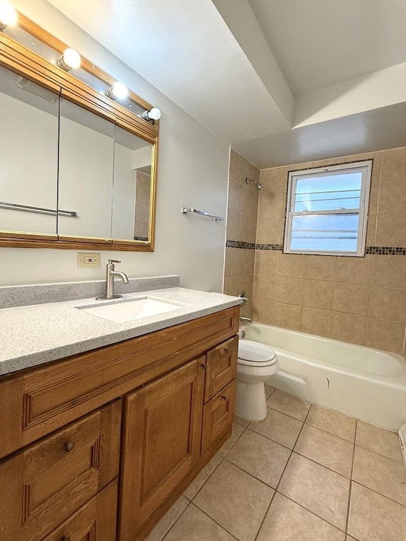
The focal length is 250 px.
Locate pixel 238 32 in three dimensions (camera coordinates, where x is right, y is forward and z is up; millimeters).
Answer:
(168, 1198, 1122)

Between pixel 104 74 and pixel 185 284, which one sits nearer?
pixel 104 74

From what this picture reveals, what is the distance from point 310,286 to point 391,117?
1.55 meters

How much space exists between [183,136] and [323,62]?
1003mm

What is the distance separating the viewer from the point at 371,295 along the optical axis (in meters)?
2.37

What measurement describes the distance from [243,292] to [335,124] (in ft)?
5.50

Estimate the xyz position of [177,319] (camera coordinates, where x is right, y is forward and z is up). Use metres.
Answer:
(-0.10, 1.01, -0.20)

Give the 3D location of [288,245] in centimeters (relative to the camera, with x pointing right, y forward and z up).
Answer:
(96, 281, 28)

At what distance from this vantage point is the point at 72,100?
1185 millimetres

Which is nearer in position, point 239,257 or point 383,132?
point 383,132

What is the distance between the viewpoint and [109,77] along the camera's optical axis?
1.32 metres

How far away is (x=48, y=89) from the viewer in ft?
3.62

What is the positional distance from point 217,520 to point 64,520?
2.35ft

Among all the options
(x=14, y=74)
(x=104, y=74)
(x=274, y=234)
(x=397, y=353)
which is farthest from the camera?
(x=274, y=234)

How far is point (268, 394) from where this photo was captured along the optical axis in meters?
2.13

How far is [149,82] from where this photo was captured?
153cm

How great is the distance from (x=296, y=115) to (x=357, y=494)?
242cm

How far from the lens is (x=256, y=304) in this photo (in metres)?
3.02

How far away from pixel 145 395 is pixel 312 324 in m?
2.24

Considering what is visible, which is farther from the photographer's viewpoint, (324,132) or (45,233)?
(324,132)

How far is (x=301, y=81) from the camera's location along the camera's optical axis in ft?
5.90

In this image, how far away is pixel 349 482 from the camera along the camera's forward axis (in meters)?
1.31

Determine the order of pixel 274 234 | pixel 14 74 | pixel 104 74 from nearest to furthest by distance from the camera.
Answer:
pixel 14 74 < pixel 104 74 < pixel 274 234
